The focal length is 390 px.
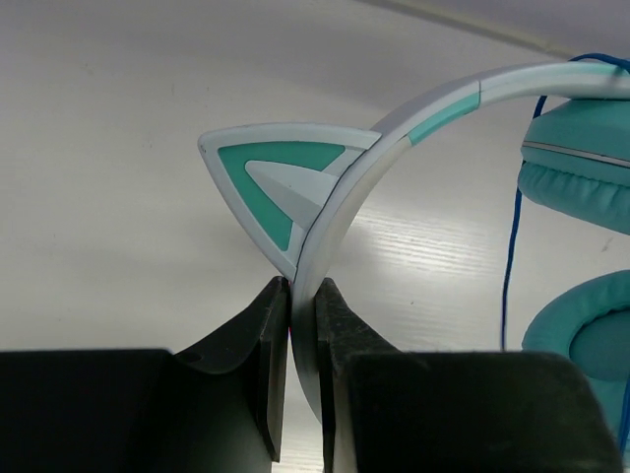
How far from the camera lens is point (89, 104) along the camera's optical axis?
0.328 metres

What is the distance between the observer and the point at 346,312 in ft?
0.343

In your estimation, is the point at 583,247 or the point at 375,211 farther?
the point at 583,247

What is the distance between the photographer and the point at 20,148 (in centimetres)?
31.5

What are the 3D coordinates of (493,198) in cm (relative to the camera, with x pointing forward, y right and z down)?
(37.7, 17.3, -4.3)

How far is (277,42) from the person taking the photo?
360 mm

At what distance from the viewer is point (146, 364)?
0.035 metres

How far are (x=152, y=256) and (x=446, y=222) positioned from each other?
0.267 meters

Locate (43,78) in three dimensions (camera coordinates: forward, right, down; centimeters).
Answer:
(32.4, -23.3, -13.9)

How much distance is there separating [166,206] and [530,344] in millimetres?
284

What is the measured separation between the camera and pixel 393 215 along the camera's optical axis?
14.14 inches

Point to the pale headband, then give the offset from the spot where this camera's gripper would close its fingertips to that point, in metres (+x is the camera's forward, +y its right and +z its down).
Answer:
(335, 211), offset (-0.035, 0.011, -0.025)

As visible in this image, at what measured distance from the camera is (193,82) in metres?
0.344

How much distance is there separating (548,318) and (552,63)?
12.1 centimetres

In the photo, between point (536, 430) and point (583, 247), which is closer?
point (536, 430)

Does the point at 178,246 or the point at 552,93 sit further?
the point at 178,246

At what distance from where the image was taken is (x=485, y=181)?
37.8 centimetres

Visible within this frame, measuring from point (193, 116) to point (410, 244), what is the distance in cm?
22.8
